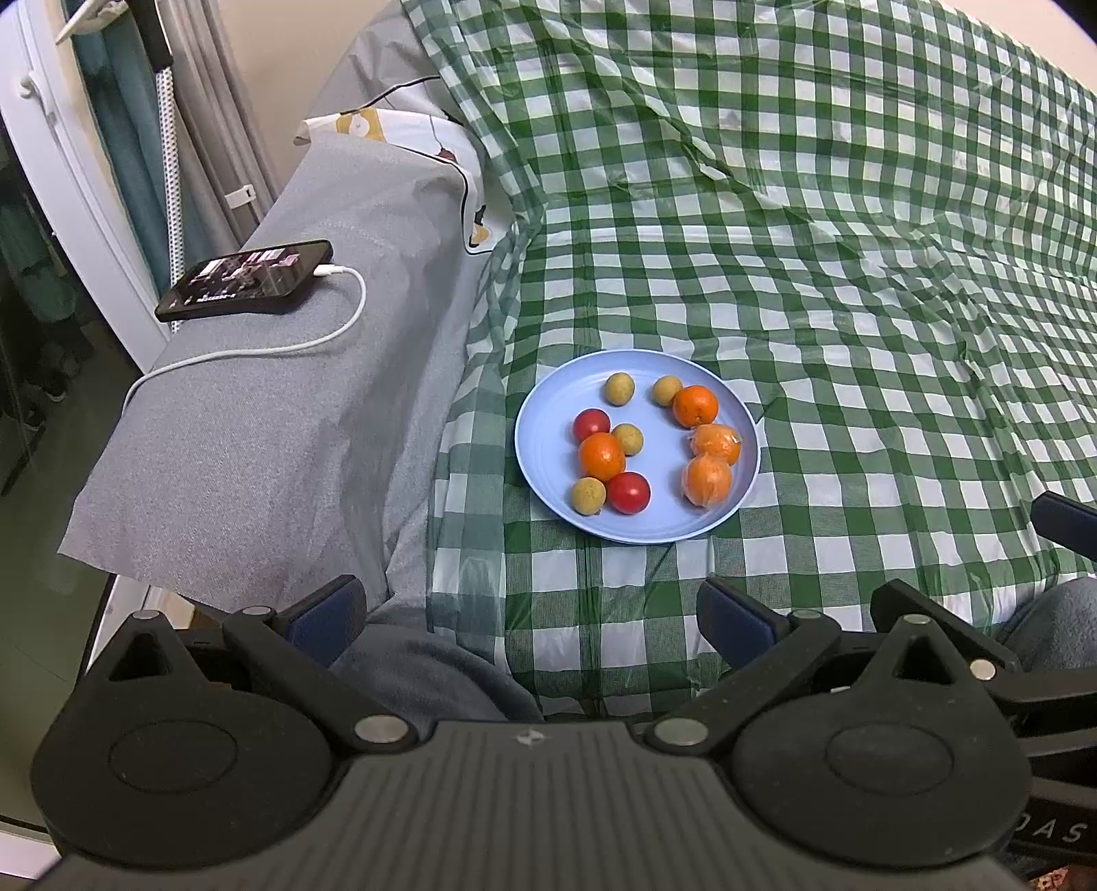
[request] check: width of the light blue plate < 13 cm?
[reply] No
[request] What's the depth of the green checked cloth in this frame, in centimetres?
[reply] 59.3 cm
